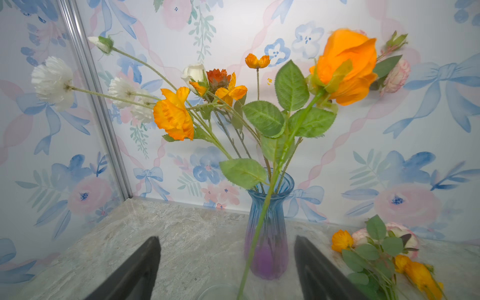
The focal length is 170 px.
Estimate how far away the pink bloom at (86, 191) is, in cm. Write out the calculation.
Actual span ~ 11.3 cm
Edge pixels: (80, 181), (96, 209)
Span in the image = sqrt((96 - 80)**2 + (209 - 181)**2) = 32 px
Depth = focal length * actual span / span in the image = 170 * 11.3 / 32 = 60.0 cm
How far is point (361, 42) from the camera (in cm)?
16.0
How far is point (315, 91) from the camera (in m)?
0.195
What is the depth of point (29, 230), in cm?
45.6
